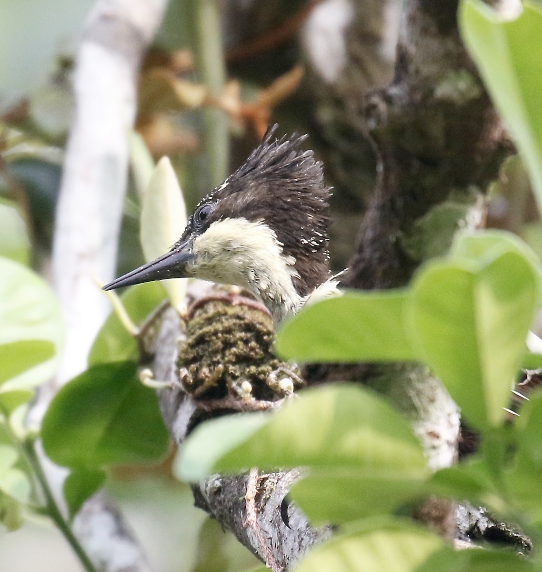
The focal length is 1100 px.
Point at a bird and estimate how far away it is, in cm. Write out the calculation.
Position in the image: (257, 232)
Opposite edges: (103, 289), (330, 188)
Size in the image = √((330 − 103)² + (289 − 188)²) = 248 px
Actual size ≈ 6.0 cm
Distance = focal length × actual size / size in the image = 1100 × 6.0 / 248 = 26.6 cm
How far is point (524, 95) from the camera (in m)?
0.15
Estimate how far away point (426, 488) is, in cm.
14.1
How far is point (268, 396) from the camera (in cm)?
22.8
